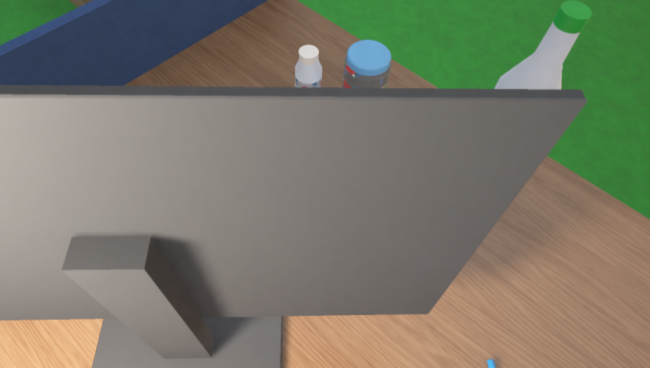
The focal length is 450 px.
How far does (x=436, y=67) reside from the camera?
6.273 feet

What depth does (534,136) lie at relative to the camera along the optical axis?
24.2cm

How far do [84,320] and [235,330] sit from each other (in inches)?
7.48

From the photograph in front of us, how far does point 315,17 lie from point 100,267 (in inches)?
28.37

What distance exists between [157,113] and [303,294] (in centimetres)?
26.6

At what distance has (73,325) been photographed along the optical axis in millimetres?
560

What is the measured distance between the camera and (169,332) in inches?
17.35

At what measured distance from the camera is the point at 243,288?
0.421m

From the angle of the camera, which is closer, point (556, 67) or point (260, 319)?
point (556, 67)

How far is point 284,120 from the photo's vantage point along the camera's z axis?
0.226 meters

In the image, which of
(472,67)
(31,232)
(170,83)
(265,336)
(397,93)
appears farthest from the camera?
(472,67)

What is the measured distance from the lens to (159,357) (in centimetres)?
53.4

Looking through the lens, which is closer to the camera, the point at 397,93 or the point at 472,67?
the point at 397,93

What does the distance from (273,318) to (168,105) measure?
405 millimetres

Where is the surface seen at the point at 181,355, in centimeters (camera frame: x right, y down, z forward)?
(-16.5, 19.7, 52.1)

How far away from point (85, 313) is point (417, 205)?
1.224 ft

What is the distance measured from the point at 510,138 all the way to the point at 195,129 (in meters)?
0.164

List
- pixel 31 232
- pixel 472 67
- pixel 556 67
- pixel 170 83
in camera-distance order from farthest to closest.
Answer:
1. pixel 472 67
2. pixel 170 83
3. pixel 556 67
4. pixel 31 232

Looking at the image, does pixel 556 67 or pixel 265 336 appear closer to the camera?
pixel 556 67

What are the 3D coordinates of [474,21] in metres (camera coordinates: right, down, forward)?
(0.689, -0.745, 2.089)

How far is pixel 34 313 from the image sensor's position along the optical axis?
46.6 centimetres

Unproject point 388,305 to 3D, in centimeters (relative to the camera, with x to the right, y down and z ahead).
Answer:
(6.6, 12.7, 47.3)

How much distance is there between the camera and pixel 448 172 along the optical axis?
268mm
